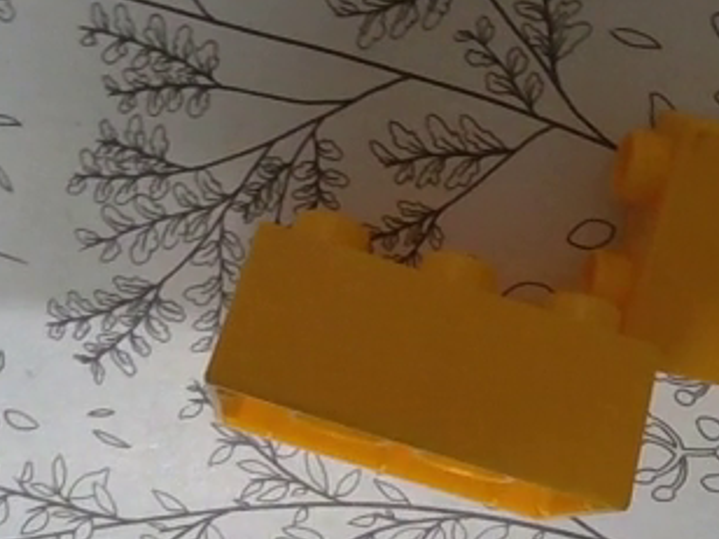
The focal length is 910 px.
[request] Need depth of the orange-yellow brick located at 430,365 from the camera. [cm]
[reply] 9.8
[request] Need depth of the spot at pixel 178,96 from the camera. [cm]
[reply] 12.4
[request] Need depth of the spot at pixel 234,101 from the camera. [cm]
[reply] 12.4
